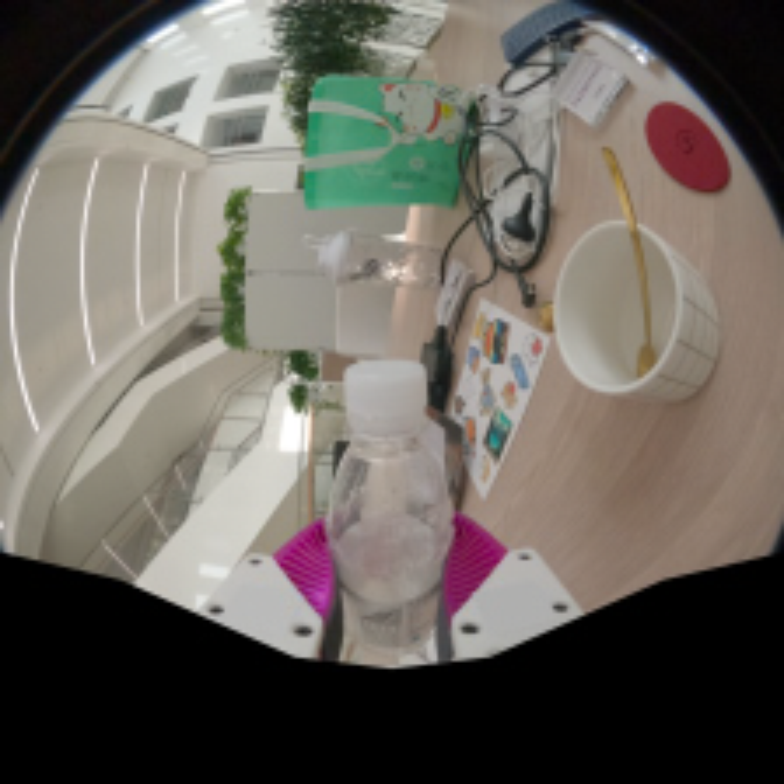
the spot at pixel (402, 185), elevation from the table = 9.3 cm
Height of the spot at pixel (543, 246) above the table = 0.0 cm
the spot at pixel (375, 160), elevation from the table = 14.3 cm
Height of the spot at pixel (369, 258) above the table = 12.9 cm
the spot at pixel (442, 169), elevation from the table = 4.0 cm
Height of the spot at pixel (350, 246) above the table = 15.9 cm
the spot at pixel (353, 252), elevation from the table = 15.4 cm
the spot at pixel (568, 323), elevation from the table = 7.2 cm
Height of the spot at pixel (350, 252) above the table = 15.8 cm
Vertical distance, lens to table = 19.4 cm
